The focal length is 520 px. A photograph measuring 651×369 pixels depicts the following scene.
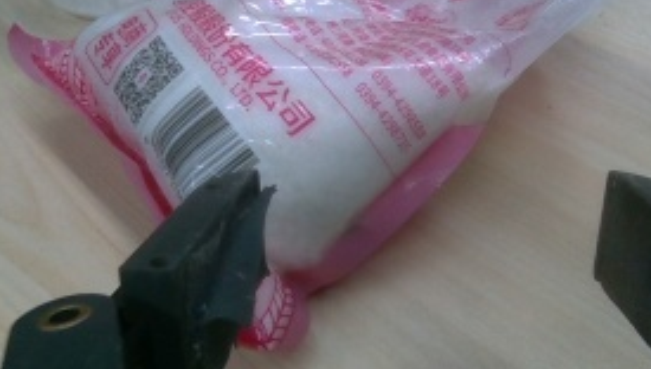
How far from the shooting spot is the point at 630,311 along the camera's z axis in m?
0.083

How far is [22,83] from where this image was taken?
0.224 m

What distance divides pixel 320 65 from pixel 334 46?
0.036ft

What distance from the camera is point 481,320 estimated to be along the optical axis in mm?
142

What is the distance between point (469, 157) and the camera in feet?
0.579

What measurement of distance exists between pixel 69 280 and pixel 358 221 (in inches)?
3.75

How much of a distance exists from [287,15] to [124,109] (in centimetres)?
5.3

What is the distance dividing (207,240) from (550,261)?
0.373 feet

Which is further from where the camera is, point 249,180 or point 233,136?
point 233,136

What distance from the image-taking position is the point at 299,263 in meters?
0.129

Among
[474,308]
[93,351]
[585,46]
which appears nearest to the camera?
[93,351]

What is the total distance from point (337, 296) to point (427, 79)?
0.068m

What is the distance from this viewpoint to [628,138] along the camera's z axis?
173 mm

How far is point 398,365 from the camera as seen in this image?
13.8 cm

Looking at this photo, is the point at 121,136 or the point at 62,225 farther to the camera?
the point at 62,225

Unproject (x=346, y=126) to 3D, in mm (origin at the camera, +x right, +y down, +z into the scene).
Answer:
(5, -14, 122)

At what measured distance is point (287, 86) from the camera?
128 mm

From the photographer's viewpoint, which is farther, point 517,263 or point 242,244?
point 517,263

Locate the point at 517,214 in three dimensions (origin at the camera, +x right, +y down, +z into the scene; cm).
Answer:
(6.2, 1.0, 16.1)

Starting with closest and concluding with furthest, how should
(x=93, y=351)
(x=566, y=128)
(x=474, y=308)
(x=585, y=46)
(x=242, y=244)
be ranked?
(x=93, y=351) → (x=242, y=244) → (x=474, y=308) → (x=566, y=128) → (x=585, y=46)

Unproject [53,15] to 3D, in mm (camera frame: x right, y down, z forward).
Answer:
(-126, -79, 252)

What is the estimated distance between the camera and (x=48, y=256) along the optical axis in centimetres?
17.3

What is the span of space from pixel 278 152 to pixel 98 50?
7.3 centimetres
